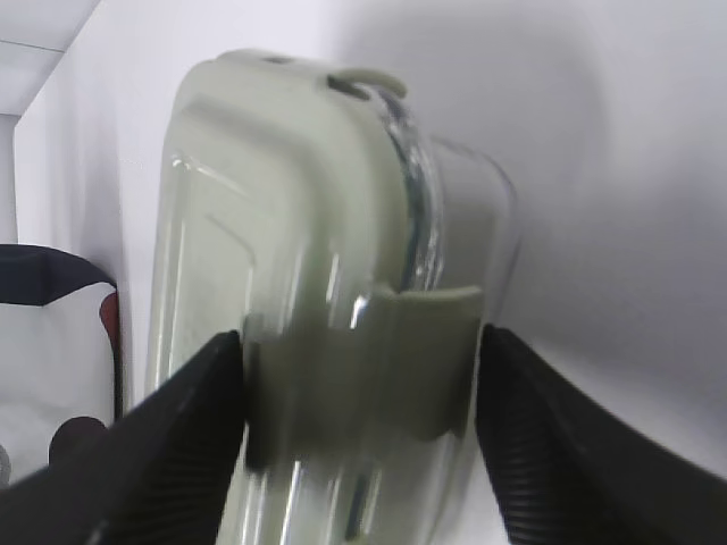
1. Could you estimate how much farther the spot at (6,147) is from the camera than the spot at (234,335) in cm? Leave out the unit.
73.2
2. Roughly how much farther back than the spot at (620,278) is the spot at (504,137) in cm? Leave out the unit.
2.4
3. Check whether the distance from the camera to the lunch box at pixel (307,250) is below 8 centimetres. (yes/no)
No
